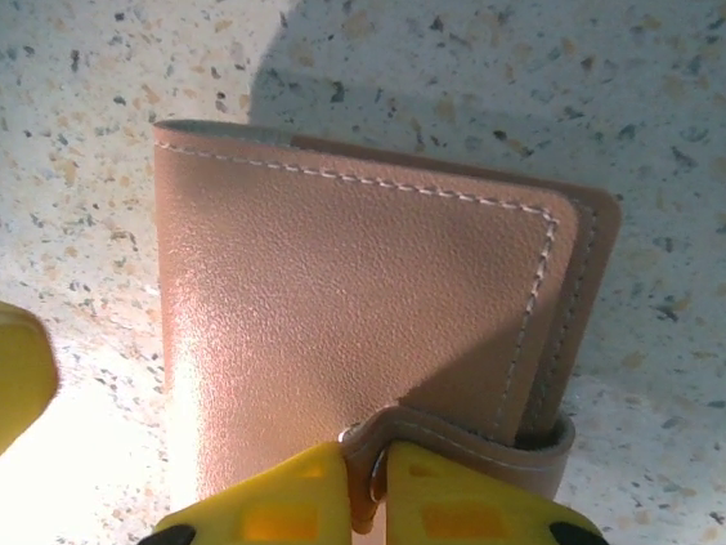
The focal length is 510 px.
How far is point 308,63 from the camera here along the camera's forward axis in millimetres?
91

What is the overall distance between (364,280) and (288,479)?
33 millimetres

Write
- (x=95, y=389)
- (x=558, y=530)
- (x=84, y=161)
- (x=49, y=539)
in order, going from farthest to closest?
1. (x=49, y=539)
2. (x=95, y=389)
3. (x=84, y=161)
4. (x=558, y=530)

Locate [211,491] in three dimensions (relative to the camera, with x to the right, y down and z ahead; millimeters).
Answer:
(-34, 49, 110)

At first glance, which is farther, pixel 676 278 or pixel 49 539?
pixel 49 539

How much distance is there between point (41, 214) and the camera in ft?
0.402

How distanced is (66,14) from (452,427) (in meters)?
0.111

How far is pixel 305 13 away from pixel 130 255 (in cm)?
6.8

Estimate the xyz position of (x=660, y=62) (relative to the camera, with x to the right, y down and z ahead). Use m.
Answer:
(0.044, -0.031, 0.075)

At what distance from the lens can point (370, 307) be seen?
0.273ft

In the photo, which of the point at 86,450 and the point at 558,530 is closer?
the point at 558,530

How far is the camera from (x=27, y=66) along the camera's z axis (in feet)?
0.360

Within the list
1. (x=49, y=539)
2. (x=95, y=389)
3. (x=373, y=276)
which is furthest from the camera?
(x=49, y=539)

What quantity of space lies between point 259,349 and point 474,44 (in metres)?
0.064

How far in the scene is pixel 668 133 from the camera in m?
0.077

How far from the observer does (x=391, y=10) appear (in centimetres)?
8.4

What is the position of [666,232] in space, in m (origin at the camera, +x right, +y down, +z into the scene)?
(0.049, -0.006, 0.082)

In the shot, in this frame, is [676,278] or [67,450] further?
[67,450]

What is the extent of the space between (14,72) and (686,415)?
0.506 feet

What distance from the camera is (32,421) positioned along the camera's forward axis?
76 millimetres

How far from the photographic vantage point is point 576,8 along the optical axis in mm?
76

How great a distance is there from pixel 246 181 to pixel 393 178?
0.025 meters

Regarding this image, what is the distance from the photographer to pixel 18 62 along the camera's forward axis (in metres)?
0.110
